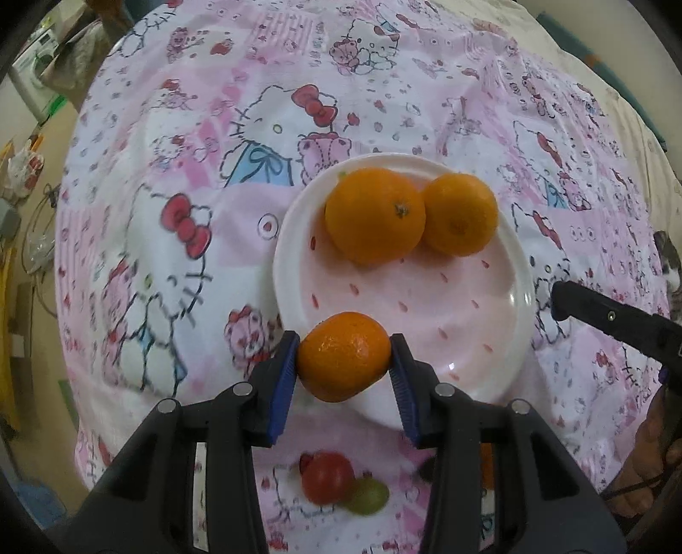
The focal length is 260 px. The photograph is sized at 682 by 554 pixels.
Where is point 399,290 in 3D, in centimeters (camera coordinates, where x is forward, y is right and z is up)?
(18.2, 4.0, -1.2)

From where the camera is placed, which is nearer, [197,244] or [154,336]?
[154,336]

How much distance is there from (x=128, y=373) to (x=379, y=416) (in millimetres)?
153

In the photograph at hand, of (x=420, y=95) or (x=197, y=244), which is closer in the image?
(x=197, y=244)

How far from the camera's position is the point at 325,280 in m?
0.168

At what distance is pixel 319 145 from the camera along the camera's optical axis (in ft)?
0.637

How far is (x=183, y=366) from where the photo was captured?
12.1 centimetres

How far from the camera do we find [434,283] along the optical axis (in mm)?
189

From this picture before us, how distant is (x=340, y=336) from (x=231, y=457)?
0.064 meters

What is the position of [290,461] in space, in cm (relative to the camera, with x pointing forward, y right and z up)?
(13.4, -3.3, -12.0)

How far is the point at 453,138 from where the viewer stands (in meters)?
0.226

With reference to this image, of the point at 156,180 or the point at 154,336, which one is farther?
the point at 156,180

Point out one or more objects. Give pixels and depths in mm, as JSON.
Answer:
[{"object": "smaller orange", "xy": [460, 213], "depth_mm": 155}, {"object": "small orange mandarin", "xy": [343, 356], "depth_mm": 98}, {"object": "pink-and-white cartoon-cat tablecloth", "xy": [179, 264], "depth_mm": 140}, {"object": "white plate", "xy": [503, 341], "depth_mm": 168}, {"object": "green fruit", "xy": [368, 496], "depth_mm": 121}, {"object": "larger orange", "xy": [375, 215], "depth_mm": 141}]

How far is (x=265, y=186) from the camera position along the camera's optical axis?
17.2 centimetres

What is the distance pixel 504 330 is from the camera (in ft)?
0.566

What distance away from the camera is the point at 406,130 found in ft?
0.679

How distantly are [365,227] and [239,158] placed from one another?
0.375 feet

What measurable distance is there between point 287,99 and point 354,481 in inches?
12.18
